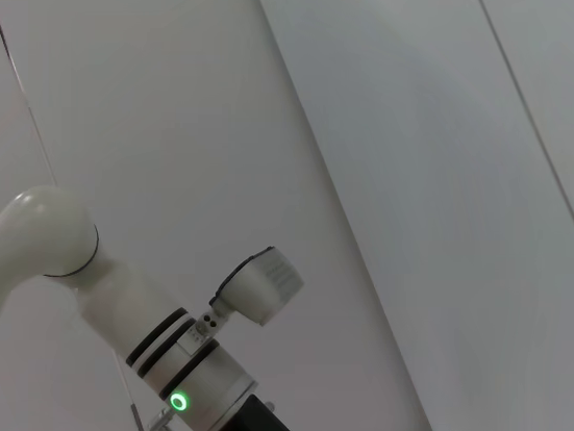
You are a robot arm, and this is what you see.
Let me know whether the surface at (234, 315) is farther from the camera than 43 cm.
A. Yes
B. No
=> A
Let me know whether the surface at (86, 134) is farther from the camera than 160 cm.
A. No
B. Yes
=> A
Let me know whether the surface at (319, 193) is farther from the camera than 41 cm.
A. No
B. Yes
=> B
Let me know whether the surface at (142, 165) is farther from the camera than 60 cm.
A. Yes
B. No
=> A
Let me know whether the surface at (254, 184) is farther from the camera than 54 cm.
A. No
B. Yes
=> B
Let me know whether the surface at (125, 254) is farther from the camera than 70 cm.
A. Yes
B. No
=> A
